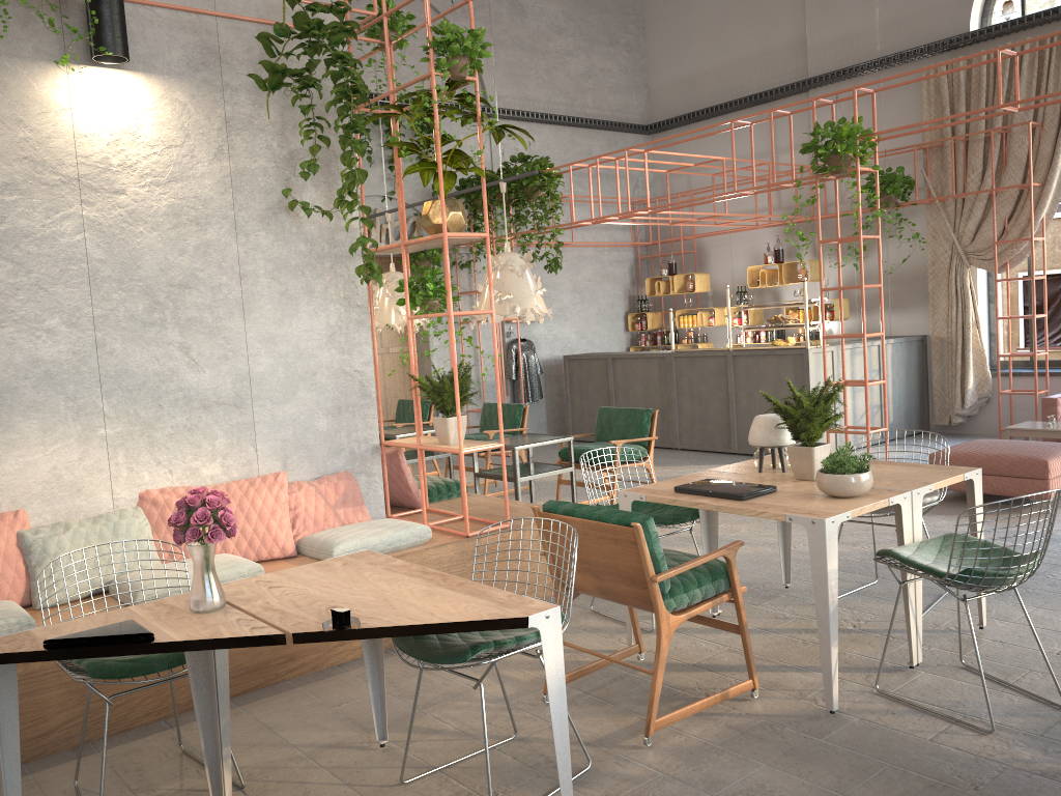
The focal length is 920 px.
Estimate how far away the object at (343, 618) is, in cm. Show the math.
Edge pixels: (322, 623), (360, 620)
Physical size: about 11.4 cm
Apparent size = sqrt((360 - 322)^2 + (623 - 620)^2) = 38 px
Depth = focal length * physical size / apparent size = 920 * 11.4 / 38 = 276.0 cm
